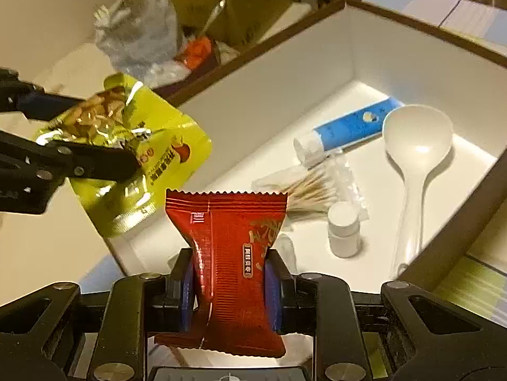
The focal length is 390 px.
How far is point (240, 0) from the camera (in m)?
1.130
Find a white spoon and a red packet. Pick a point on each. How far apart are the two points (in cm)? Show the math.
White spoon: at (415, 131), depth ~ 36.2 cm
Red packet: at (228, 231), depth ~ 13.2 cm
Offset in the image plane ~ 19.9 cm
Depth offset = 36.2 - 13.2 = 23.0 cm
Total distance = sqrt(offset in the image plane**2 + depth offset**2) = sqrt(19.9**2 + 23.0**2) = 30.4 cm
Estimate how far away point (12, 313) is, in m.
0.073
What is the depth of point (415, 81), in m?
0.381
